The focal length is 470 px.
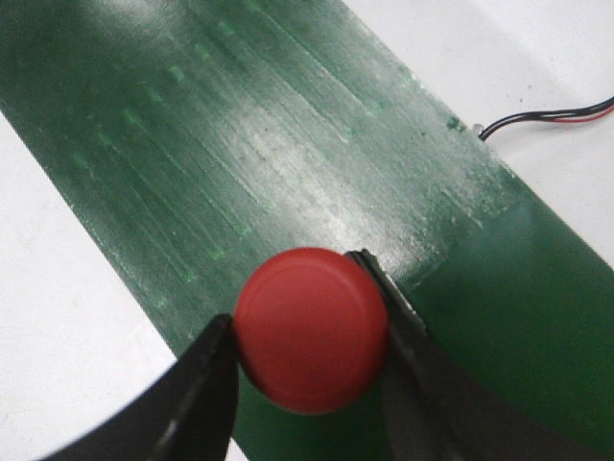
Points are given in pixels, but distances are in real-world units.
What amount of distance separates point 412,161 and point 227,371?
0.12 m

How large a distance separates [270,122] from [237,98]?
1.9 cm

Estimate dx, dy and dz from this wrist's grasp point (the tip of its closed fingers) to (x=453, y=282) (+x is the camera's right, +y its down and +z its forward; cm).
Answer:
(5.3, -0.8, 6.2)

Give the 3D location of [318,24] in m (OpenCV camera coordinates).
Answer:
(0.006, -0.084, 0.204)

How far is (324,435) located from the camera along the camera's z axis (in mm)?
179

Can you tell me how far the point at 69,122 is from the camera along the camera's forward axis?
0.718ft

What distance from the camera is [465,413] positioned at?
7.1cm

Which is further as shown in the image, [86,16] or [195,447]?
[86,16]

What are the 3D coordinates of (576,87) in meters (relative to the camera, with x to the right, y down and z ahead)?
(0.142, -0.069, 0.250)

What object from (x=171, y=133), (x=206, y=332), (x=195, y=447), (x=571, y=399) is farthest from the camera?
(x=171, y=133)

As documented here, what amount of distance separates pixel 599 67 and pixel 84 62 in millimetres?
258

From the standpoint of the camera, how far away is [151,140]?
8.28 inches

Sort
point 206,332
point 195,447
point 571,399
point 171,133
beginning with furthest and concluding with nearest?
point 171,133
point 571,399
point 206,332
point 195,447

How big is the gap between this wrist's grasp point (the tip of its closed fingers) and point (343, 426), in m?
0.08

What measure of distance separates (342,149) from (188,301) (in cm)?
9.0

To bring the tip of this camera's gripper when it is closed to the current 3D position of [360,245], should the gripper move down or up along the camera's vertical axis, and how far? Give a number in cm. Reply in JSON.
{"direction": "up", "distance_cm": 2.2}

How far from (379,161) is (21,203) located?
0.761ft

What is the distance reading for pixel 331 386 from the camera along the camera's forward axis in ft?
0.34

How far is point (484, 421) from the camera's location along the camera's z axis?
6.9 cm

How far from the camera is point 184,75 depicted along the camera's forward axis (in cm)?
21.2

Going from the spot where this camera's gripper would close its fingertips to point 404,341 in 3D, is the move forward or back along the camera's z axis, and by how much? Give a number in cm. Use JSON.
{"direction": "back", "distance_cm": 2.1}

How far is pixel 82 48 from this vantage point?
0.734ft

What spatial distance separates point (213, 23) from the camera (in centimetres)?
21.3

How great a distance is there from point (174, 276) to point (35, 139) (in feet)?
0.31

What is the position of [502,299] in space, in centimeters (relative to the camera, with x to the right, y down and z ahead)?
(7.3, 2.9, 17.5)

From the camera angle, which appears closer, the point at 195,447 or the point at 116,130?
the point at 195,447

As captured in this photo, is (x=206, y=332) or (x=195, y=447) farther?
(x=206, y=332)
